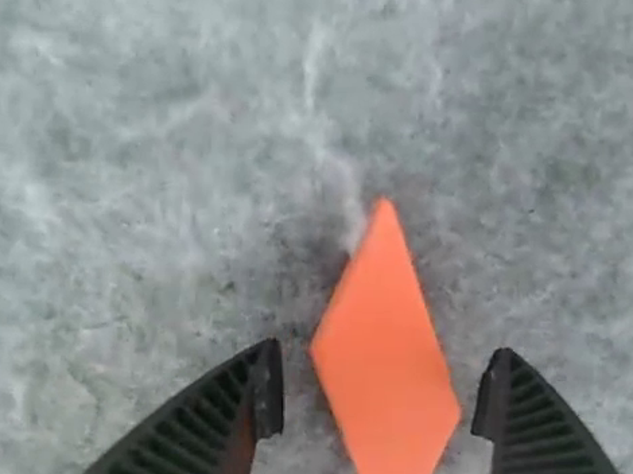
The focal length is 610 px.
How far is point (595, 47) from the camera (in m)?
0.130
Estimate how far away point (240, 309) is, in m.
0.128
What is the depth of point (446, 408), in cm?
12.6
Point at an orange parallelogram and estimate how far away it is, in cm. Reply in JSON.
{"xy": [377, 356], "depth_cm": 12.2}
